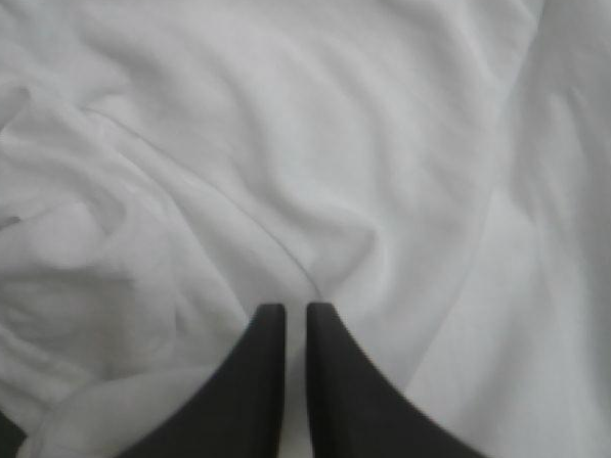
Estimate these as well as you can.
From where this photo was taken, how far away is the surface at (560, 342) (centimetres)?
17.5 centimetres
How far from the surface at (585, 324) is the surface at (1, 216) (centimetres)?
19.3 centimetres
Tell me the distance from the camera to the surface at (1, 216). Report lengths in centimetres.
15.7 centimetres
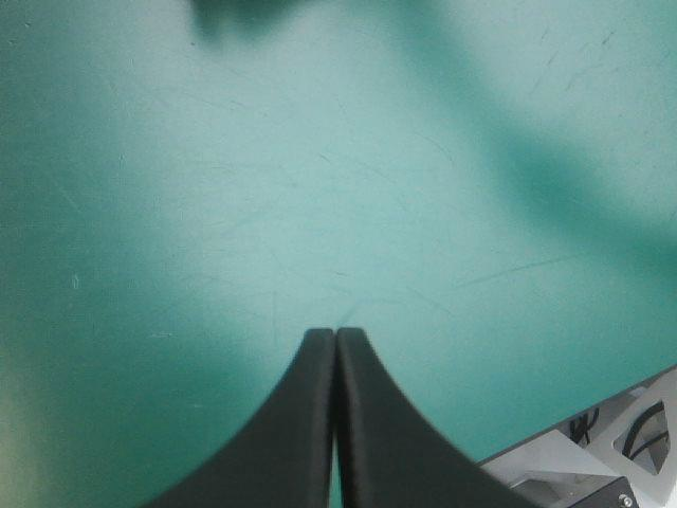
From where this photo was taken, how far away is the surface at (37, 453) (centimetres)?
25.1 centimetres
How far from the surface at (547, 181) is the surface at (352, 181) (centimetres)?
13.3 centimetres
Tell me the distance from the camera to the surface at (352, 181). Report lengths in centimetres.
31.3 centimetres
